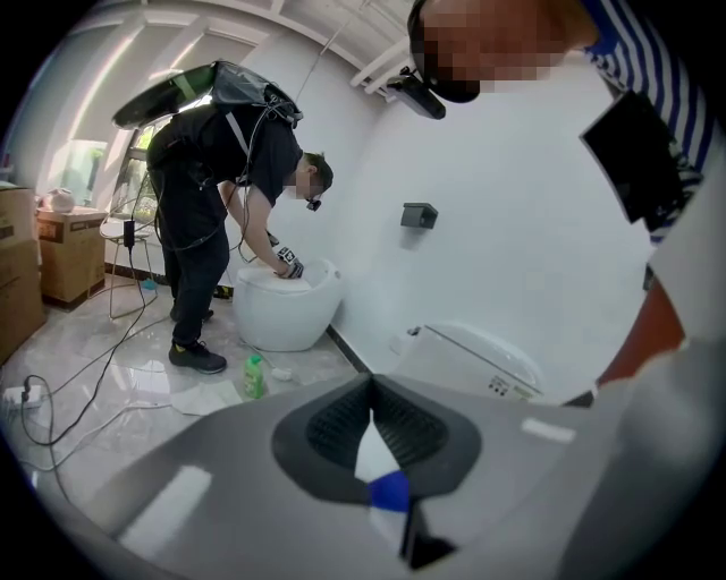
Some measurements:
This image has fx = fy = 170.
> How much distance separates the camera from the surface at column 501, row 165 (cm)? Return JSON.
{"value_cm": 61.1}
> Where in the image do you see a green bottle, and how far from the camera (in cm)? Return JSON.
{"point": [255, 375], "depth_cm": 59.5}
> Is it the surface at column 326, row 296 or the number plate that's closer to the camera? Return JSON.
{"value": null}
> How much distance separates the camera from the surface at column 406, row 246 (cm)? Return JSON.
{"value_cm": 100.6}
